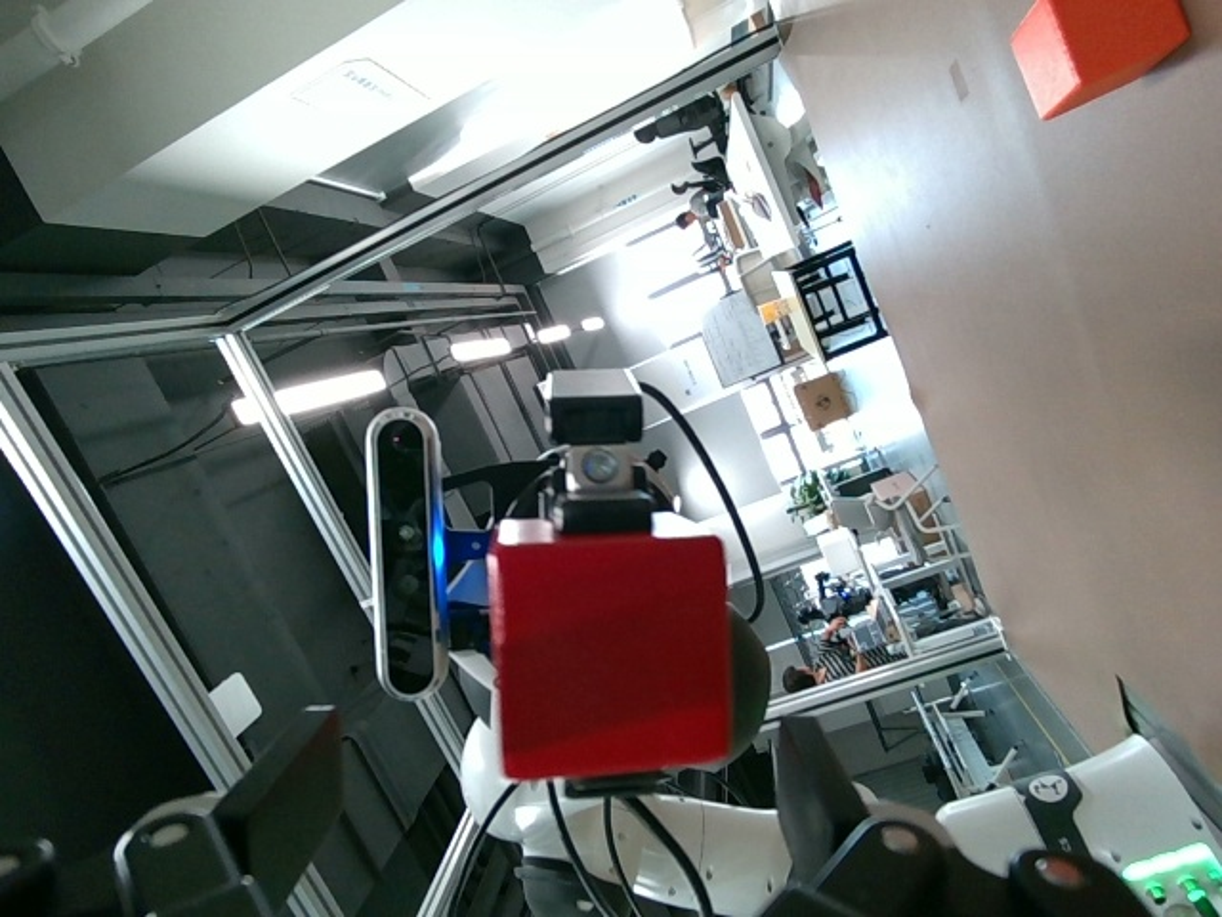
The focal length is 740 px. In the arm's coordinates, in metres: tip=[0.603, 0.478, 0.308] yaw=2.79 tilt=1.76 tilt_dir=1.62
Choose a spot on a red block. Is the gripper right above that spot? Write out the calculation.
Red block: pixel (608, 621)
Going straight down, the gripper lands at: (567, 730)
Offset right in the image ~ -0.011 m, after correcting for the viewing angle (in raw pixels, the point is right of the landing spot)
Offset up in the image ~ -0.017 m, after correcting for the viewing angle (in raw pixels, the point is above the landing spot)
Image right, in the arm's axes = (cos(yaw), sin(yaw)) = (cos(2.79), sin(2.79)) = (-0.939, 0.344)
Image up, in the arm's axes = (-sin(yaw), cos(yaw)) = (-0.344, -0.939)
Move = offset right * image right + offset up * image up = -0.011 * (-0.939, 0.344) + (-0.017) * (-0.344, -0.939) = (0.016, 0.012) m
Target = tip + move = (0.603, 0.478) + (0.016, 0.012) = (0.619, 0.490) m
Distance to move = sqrt(0.016**2 + 0.012**2) = 0.02000 m
Lined up (within 0.02 m)? 0.02000 >= 0.02, so no
